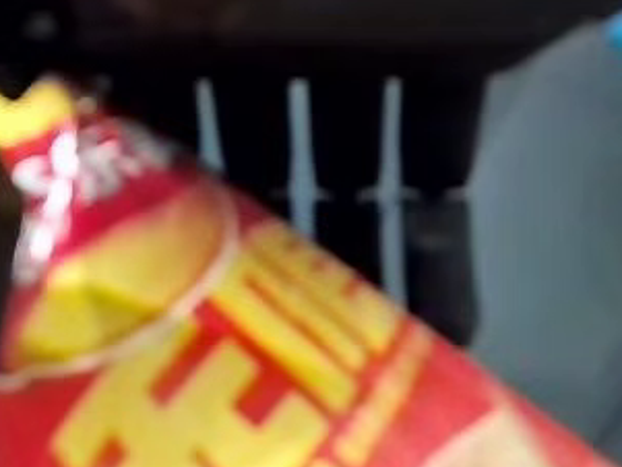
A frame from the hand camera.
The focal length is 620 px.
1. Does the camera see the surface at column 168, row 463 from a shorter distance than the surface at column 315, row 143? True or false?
True.
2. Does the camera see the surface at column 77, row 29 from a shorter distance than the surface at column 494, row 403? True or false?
True.
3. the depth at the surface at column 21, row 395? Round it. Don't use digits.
Eight centimetres.
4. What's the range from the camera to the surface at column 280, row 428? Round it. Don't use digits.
Eight centimetres.
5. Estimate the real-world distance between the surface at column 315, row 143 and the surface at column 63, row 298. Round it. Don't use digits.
Five centimetres.
